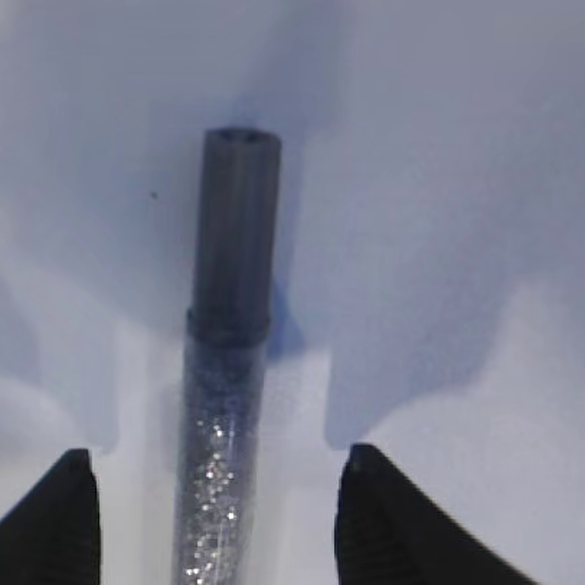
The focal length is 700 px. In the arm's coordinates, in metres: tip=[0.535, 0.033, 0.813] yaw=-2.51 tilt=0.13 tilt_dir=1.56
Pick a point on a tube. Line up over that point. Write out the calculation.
Tube: at (221, 548)
Spot straight below the gripper: (216, 444)
Offset right in the picture ~ 0.002 m
Offset up in the picture ~ -0.025 m
Picture right, in the arm's axes = (cos(yaw), sin(yaw)) = (cos(-2.51), sin(-2.51)) = (-0.807, -0.590)
Picture up, in the arm's axes = (-sin(yaw), cos(yaw)) = (0.590, -0.807)
Move = offset right * picture right + offset up * picture up = 0.002 * (-0.807, -0.590) + (-0.025) * (0.590, -0.807) = (-0.016, 0.019) m
New position = tip + move = (0.535, 0.033) + (-0.016, 0.019) = (0.519, 0.052) m
Length of the move = sqrt((-0.016)**2 + 0.019**2) = 0.025 m
Lined up before moving (within 0.02 m)? 0.025 >= 0.02, so no
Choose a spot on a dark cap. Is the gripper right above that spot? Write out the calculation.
Dark cap: at (232, 232)
Spot straight below the gripper: (216, 444)
Offset right in the picture ~ 0.003 m
Offset up in the picture ~ 0.039 m
Picture right, in the arm's axes = (cos(yaw), sin(yaw)) = (cos(-2.51), sin(-2.51)) = (-0.807, -0.590)
Picture up, in the arm's axes = (-sin(yaw), cos(yaw)) = (0.590, -0.807)
Move = offset right * picture right + offset up * picture up = 0.003 * (-0.807, -0.590) + 0.039 * (0.590, -0.807) = (0.021, -0.033) m
New position = tip + move = (0.535, 0.033) + (0.021, -0.033) = (0.556, 0.000) m
Length of the move = sqrt(0.021**2 + (-0.033)**2) = 0.039 m
Lined up (within 0.02 m)? 0.039 >= 0.02, so no
